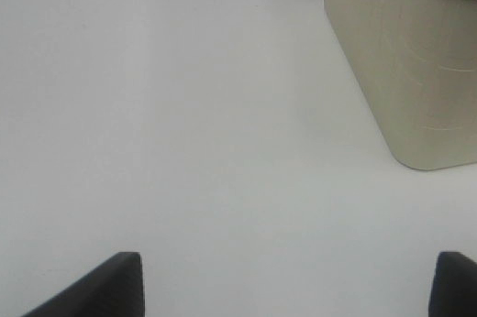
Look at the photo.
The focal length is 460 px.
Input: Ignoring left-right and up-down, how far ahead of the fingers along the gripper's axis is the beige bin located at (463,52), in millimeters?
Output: About 228 mm.
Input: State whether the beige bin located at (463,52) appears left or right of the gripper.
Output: Right.
